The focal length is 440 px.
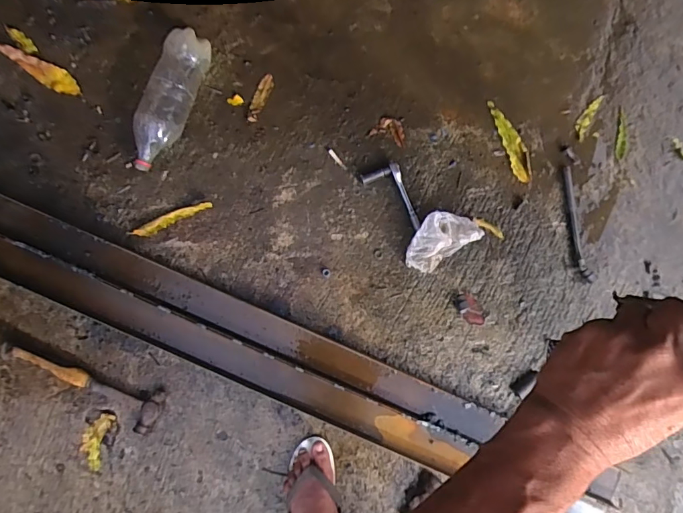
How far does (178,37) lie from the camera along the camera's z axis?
851mm

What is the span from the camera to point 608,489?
901 mm

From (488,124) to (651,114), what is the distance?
371 mm

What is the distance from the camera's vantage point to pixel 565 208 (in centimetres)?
96.0

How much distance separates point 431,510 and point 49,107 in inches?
39.07

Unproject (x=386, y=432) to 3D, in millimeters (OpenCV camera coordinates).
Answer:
(90, 356, 896)

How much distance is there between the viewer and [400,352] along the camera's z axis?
3.015 ft

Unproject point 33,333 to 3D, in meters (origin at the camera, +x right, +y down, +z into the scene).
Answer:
(-0.602, 0.150, 0.868)

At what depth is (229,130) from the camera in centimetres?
91.1

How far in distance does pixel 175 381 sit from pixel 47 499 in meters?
0.34

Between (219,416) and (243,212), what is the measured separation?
41.4cm

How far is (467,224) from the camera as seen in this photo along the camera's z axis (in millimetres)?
911

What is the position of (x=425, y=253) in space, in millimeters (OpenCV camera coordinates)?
(170, -6, 899)

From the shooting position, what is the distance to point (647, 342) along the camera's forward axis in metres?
0.27

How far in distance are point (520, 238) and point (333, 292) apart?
0.42 m

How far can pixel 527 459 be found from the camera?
271mm

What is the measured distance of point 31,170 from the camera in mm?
864

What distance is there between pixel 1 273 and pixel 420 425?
2.841ft
